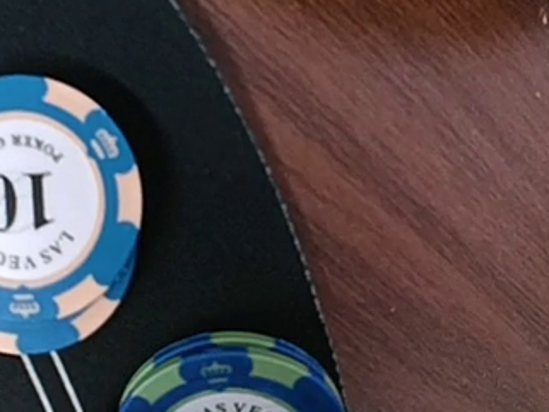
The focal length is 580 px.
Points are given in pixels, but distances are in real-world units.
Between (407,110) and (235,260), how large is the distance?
0.043 meters

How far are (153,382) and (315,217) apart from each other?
0.041 m

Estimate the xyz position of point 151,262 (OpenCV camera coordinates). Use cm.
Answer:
(-2.1, 1.0, 9.6)

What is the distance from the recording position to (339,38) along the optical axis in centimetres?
10.4

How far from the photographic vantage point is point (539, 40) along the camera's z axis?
115 mm

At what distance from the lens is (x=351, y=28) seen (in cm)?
10.5

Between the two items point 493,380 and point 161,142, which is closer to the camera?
point 161,142

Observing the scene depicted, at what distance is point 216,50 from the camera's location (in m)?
0.099

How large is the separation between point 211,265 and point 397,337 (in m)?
0.040

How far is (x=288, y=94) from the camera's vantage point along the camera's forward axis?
10.3cm

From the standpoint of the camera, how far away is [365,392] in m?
0.110

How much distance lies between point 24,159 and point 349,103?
0.058m

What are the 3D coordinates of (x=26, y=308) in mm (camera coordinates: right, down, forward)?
(-39, 17, 86)

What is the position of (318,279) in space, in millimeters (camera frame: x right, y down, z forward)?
(8, 13, 106)

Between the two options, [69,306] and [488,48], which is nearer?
[69,306]

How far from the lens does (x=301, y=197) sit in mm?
104

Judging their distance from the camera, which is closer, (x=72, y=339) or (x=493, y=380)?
(x=72, y=339)

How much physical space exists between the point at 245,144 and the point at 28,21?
0.043 metres

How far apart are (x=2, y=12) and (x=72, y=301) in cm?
5.0

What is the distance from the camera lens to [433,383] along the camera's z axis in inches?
4.49

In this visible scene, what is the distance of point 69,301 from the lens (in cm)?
8.8
